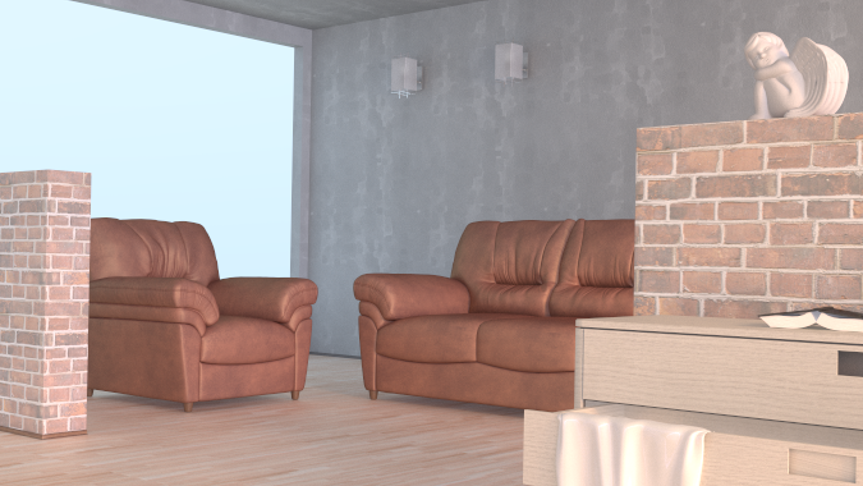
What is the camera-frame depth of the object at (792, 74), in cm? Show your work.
Edges: (754, 74), (848, 74)
Real size across the line of sight ≈ 21.5 cm
Apparent size = 848 − 754 = 94 px
Focal length ≈ 1130 px
Distance from the camera = focal length × real size ÷ apparent size = 1130 × 21.5 ÷ 94 = 258.5 cm
